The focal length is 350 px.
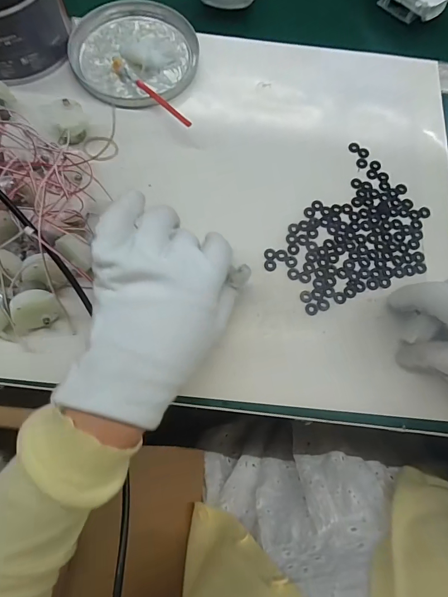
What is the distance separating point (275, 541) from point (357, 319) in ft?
0.630

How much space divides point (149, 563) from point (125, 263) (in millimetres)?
356

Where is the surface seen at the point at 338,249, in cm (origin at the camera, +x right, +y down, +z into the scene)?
(10.3, -4.5, 31.2)

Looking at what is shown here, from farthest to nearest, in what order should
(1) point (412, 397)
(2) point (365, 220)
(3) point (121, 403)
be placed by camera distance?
(2) point (365, 220)
(1) point (412, 397)
(3) point (121, 403)

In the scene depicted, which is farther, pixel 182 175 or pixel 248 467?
pixel 248 467

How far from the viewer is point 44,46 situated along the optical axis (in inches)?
13.07

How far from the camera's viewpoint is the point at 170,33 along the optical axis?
37.6 centimetres

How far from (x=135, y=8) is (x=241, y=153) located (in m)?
0.209

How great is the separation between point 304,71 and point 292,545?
1.461ft

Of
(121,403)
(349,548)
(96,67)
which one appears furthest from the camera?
(96,67)

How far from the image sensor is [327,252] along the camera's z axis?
0.311 m

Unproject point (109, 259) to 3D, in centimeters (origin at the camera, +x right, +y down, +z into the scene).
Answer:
(-6.7, -2.3, 20.3)

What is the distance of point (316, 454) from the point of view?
367 millimetres

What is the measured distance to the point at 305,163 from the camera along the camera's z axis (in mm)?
338

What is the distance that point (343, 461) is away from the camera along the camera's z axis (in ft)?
1.103

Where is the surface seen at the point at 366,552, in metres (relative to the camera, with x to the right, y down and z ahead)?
(0.099, 0.176, 0.239)

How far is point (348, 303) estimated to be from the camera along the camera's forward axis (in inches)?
11.68

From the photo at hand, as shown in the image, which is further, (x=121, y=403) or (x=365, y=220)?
(x=365, y=220)

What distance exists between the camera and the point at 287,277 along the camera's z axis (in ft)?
0.990

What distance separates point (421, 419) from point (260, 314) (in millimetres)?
150

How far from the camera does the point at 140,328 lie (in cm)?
19.5

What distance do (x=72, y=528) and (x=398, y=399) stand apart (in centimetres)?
25.1
